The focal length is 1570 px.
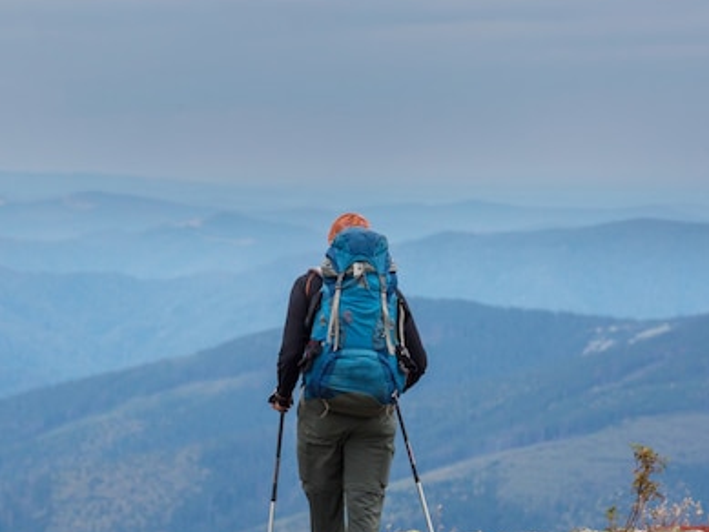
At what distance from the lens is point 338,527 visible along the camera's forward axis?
17095mm

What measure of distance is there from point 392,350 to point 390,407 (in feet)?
2.56

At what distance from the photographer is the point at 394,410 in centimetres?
1669

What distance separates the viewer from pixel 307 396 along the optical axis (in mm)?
16328

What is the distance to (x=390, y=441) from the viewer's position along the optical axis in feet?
54.5

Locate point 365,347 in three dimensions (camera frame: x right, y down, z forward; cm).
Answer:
(11, 82, 1591)

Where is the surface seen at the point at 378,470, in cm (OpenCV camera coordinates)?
(25, 217, 1660)

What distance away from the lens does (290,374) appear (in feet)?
53.3

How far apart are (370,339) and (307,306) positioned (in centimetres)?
74

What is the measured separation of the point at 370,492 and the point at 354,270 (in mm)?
2436

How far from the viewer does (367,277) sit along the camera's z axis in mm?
16063

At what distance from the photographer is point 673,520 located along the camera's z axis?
1041 inches

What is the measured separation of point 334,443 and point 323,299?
162cm

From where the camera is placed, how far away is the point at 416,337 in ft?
54.5

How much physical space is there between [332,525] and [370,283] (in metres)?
2.84

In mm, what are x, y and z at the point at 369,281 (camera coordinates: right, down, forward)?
(149, 159, 16047)

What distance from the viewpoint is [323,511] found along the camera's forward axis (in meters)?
16.9

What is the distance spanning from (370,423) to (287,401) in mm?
979
